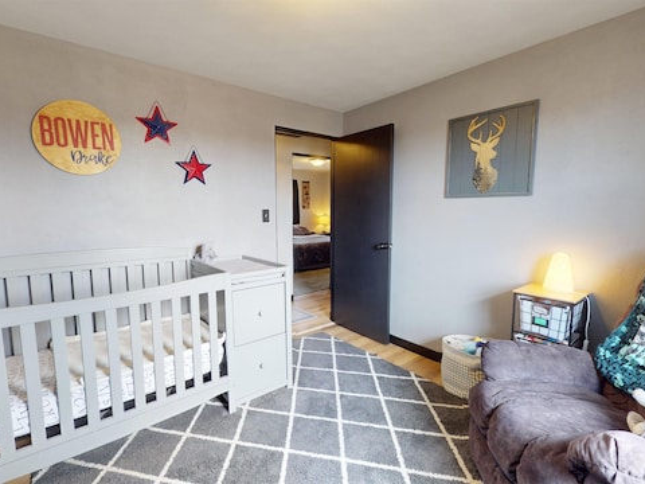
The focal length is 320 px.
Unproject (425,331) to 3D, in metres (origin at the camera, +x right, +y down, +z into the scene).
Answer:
(0.86, 0.75, 2.74)

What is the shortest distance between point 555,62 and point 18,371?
11.1 ft

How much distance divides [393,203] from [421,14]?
1491 mm

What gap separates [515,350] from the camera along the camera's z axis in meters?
1.56

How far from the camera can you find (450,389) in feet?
7.12

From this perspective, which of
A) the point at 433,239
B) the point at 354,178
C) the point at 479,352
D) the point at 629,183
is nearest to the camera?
the point at 629,183

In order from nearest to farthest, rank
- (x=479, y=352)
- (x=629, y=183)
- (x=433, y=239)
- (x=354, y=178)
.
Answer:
(x=629, y=183)
(x=479, y=352)
(x=433, y=239)
(x=354, y=178)

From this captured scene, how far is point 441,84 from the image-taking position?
2.47m

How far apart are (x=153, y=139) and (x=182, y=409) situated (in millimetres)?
1741

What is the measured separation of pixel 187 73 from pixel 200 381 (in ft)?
6.88

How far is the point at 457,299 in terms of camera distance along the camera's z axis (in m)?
2.51

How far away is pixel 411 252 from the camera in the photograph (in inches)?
110

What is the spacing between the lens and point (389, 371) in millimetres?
2453

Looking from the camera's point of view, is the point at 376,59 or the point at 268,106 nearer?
the point at 376,59

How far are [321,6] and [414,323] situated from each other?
93.2 inches

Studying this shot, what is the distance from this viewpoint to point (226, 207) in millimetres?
2616

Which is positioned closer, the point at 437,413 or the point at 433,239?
the point at 437,413

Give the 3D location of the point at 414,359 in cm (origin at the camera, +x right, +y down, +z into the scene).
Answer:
(76, 97, 269)

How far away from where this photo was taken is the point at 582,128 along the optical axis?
1863mm

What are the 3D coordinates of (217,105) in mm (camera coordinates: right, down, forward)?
(-816, -1055, 2492)

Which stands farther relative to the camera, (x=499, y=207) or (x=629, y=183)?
(x=499, y=207)

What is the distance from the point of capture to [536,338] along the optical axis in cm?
187

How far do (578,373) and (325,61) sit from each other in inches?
87.5
